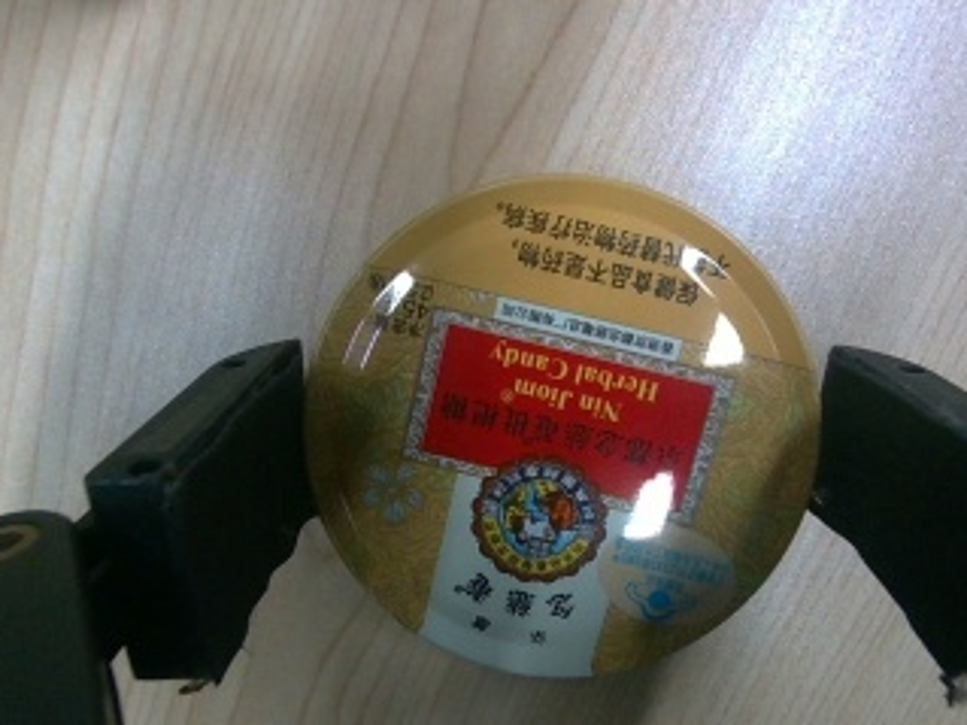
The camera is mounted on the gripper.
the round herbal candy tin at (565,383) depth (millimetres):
81
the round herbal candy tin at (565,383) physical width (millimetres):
65
